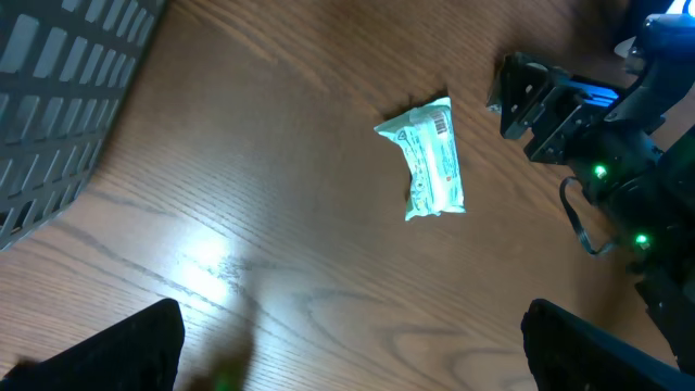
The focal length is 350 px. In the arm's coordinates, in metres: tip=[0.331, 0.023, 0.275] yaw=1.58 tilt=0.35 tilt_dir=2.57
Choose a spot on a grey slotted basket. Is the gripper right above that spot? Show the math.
Grey slotted basket: pixel (73, 41)
Spot straight below the gripper: (295, 182)
Gap right in the picture ≈ -0.126 m
Gap up in the picture ≈ 0.098 m
Picture right, in the arm's axes = (cos(yaw), sin(yaw)) = (cos(1.58), sin(1.58)) = (-0.009, 1.000)
Picture up, in the arm's axes = (-sin(yaw), cos(yaw)) = (-1.000, -0.009)
Move = gap right × picture right + gap up × picture up = -0.126 × (-0.009, 1.000) + 0.098 × (-1.000, -0.009) = (-0.097, -0.127) m
Target = tip + move = (0.331, 0.023) + (-0.097, -0.127) = (0.234, -0.104) m
Distance to move = √((-0.097)² + (-0.127)²) = 0.160 m
Lined up (within 0.02 m)? 0.160 ≥ 0.02, so no
